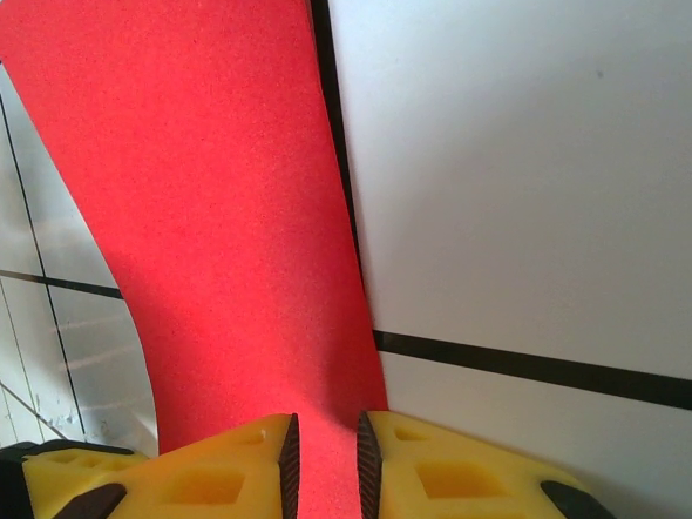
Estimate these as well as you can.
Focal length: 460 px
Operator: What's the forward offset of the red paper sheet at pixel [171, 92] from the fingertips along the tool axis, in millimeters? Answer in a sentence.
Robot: The forward offset of the red paper sheet at pixel [171, 92] from the gripper's fingertips along the approach axis is 50 millimeters.
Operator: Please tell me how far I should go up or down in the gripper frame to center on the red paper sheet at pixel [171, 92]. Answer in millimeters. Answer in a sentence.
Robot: For the arm to point straight at the red paper sheet at pixel [171, 92], its up/down shift in the tool frame is 60 millimeters up.
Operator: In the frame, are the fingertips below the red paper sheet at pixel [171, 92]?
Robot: Yes.
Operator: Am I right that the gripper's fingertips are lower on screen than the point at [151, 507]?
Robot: No.
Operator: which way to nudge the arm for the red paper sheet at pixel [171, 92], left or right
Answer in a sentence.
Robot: The side of the gripper that the red paper sheet at pixel [171, 92] is on is the left.
